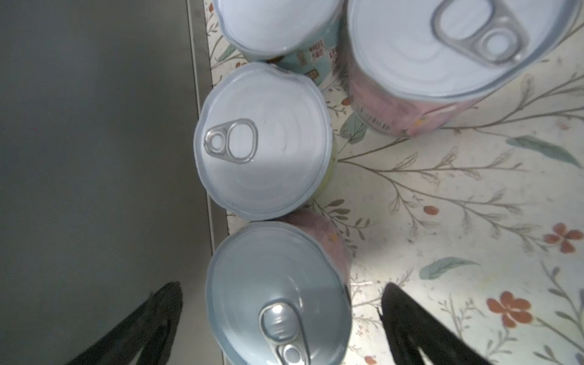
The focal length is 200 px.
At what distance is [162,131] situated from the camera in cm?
13.4

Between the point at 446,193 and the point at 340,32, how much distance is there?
11.1 centimetres

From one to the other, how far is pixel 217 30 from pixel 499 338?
29.2 cm

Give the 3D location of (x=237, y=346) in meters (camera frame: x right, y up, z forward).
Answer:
(-0.023, -0.082, 0.106)

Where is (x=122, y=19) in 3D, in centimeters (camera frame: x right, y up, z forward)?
(-9.2, 8.6, 11.8)

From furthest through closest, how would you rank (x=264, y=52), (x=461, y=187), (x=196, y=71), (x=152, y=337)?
(x=196, y=71), (x=461, y=187), (x=264, y=52), (x=152, y=337)

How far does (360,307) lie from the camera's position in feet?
0.47

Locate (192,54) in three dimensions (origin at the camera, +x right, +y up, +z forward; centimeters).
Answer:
(-7.4, 9.7, 17.2)

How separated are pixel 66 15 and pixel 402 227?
209 millimetres

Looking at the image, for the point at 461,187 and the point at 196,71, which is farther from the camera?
the point at 196,71

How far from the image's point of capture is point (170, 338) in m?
0.09

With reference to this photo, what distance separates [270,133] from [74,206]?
9.0 centimetres

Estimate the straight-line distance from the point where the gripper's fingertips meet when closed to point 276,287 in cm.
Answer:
0.4

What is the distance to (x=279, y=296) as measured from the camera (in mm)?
97

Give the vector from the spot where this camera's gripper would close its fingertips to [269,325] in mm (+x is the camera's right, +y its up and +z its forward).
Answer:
(-5, -16, 5)

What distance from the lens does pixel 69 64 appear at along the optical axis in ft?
0.30

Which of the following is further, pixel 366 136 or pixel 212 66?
pixel 212 66

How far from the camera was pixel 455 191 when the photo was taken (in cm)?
12.7

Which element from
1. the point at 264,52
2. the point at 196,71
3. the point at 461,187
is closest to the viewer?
the point at 264,52

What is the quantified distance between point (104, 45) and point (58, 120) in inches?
1.88

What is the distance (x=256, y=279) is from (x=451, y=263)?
122mm

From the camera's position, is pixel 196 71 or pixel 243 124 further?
pixel 196 71

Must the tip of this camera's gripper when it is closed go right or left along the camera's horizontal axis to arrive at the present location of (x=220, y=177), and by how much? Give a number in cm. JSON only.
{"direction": "left", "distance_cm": 3.2}

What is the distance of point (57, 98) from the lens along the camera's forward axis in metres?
0.09

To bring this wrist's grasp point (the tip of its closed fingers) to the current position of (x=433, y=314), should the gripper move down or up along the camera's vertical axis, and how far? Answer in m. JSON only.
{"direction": "down", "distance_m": 0.031}

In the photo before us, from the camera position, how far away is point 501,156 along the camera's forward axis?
12.1 cm

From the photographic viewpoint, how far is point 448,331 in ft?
0.21
